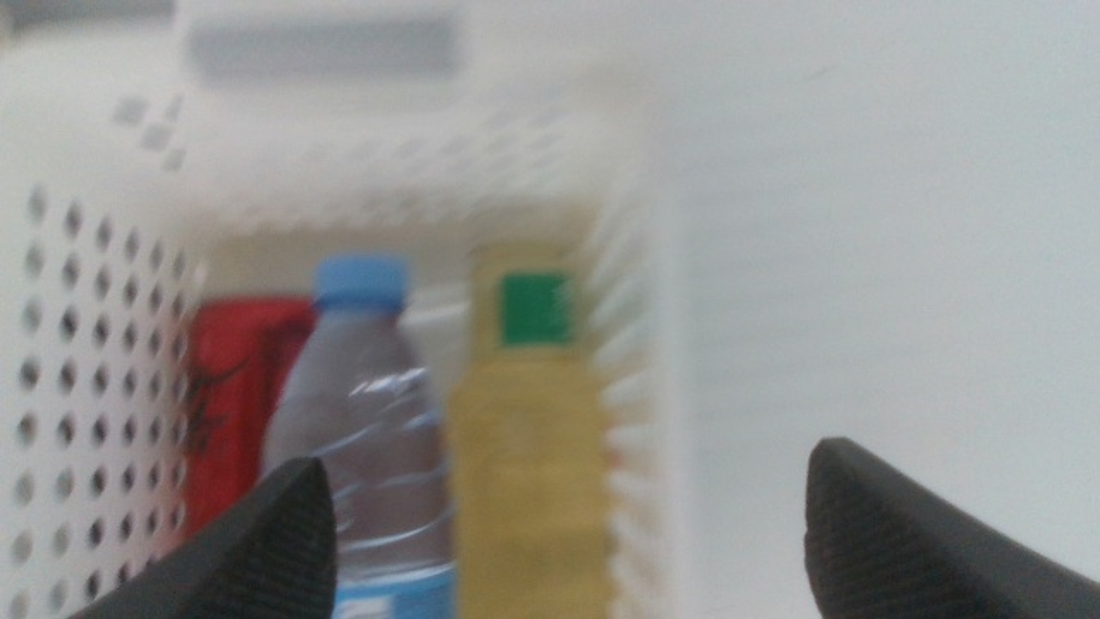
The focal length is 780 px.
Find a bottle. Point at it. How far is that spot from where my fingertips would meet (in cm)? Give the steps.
Where the fingertips would meet: pixel (575, 511), depth ≈ 11.9 cm
Bottle: pixel (356, 418), depth ≈ 23.0 cm
Forward = object depth − fingertip depth = 23.0 − 11.9 = 11.1 cm
Right of the fingertips ≈ -6.1 cm
Down from the fingertips ≈ 0.1 cm
Straight-line distance = √(forward² + right² + down²) = √(11.1² + (-6.1)² + 0.1²) = 12.7 cm
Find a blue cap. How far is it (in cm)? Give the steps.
Pixel: (361, 281)
Edges: (315, 283), (406, 283)
Apparent size = 406 − 315 = 91 px
Actual size ≈ 2.8 cm
Distance = focal length × actual size / apparent size = 780 × 2.8 / 91 = 24.0 cm
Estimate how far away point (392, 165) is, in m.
0.275
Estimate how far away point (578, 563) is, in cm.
28.8
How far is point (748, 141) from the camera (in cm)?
34.9
